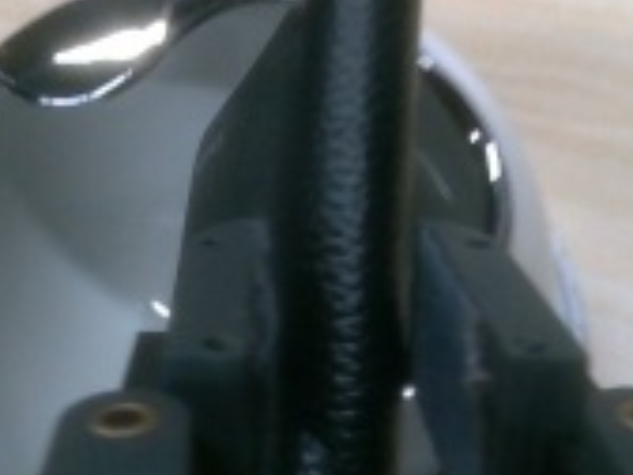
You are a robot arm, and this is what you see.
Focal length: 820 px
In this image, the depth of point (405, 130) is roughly 10.4 cm.
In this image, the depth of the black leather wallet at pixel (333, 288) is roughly 9.6 cm.
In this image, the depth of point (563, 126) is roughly 24.7 cm.
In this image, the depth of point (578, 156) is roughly 24.2 cm.
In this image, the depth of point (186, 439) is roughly 6.9 cm.
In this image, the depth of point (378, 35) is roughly 10.6 cm.
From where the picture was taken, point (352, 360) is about 9.5 cm away.
